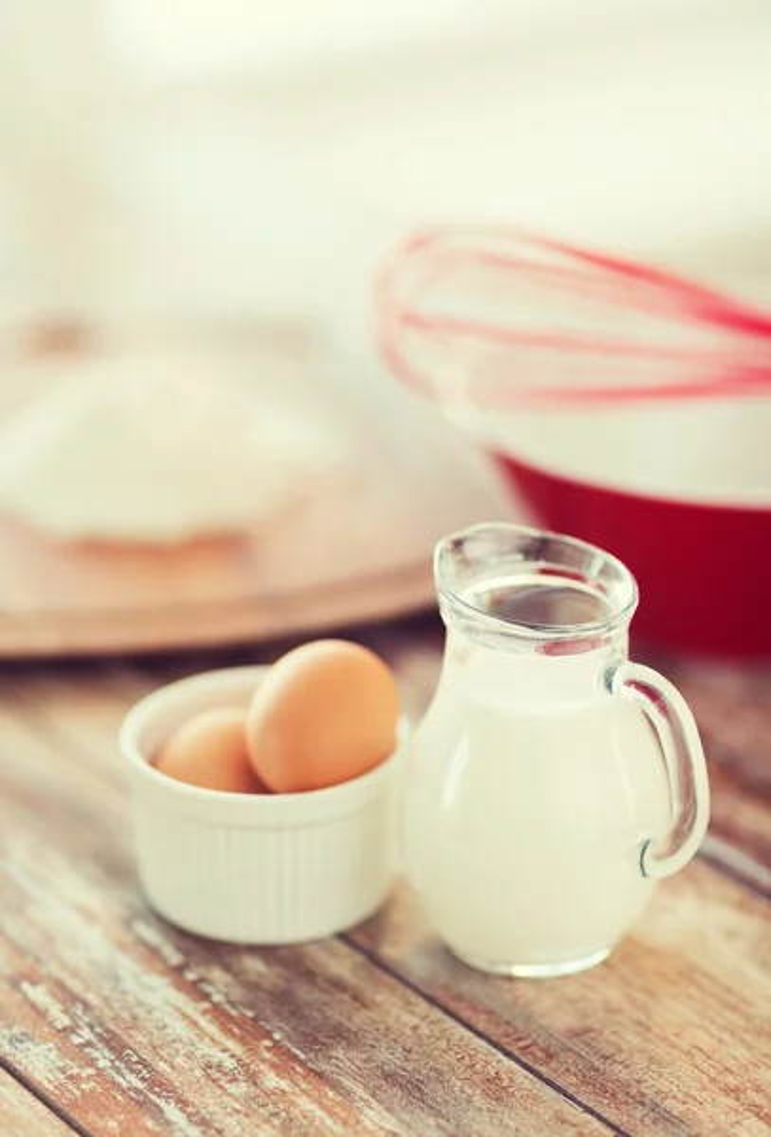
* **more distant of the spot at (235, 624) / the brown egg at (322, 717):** spot at (235, 624)
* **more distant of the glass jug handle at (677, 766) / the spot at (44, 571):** spot at (44, 571)
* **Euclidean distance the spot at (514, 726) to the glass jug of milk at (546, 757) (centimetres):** 1.3
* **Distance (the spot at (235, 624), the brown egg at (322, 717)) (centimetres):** 21.8
